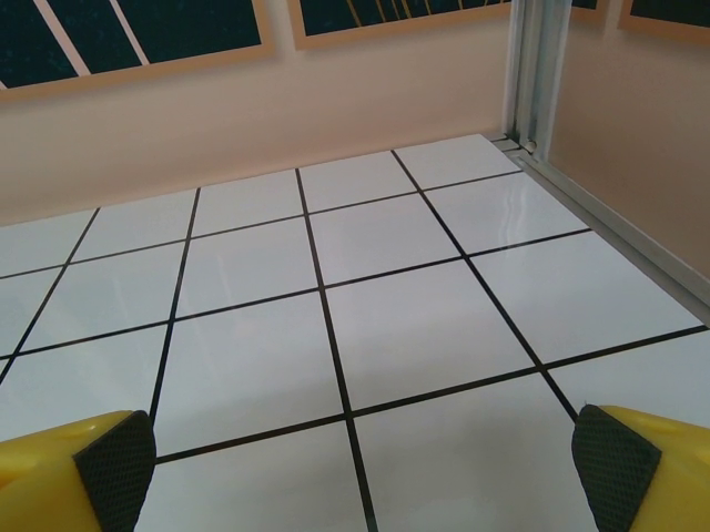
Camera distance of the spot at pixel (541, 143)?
About 0.461 m.
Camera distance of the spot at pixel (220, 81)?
About 0.417 m.
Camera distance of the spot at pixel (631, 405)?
About 0.200 m.
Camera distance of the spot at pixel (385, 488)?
About 0.184 m.
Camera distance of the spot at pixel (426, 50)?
About 0.438 m.
